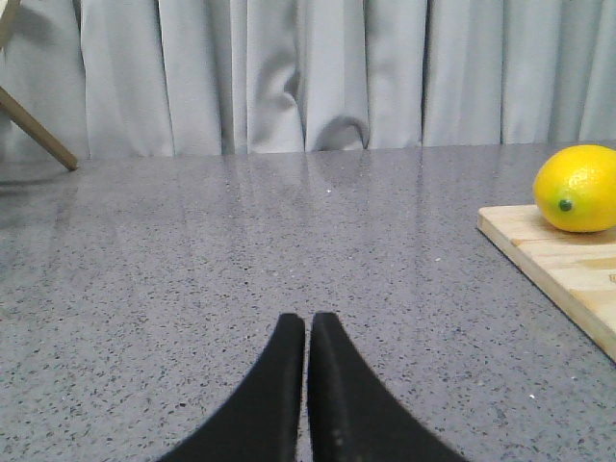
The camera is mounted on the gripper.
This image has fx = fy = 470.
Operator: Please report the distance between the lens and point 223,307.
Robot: 0.314 metres
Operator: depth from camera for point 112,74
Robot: 0.682 metres
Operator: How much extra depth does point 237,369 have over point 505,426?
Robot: 0.043 metres
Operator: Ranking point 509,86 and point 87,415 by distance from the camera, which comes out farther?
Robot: Point 509,86
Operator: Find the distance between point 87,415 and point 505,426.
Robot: 0.193 metres
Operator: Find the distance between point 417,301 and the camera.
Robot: 0.312 metres
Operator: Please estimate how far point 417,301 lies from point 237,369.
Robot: 0.126 metres
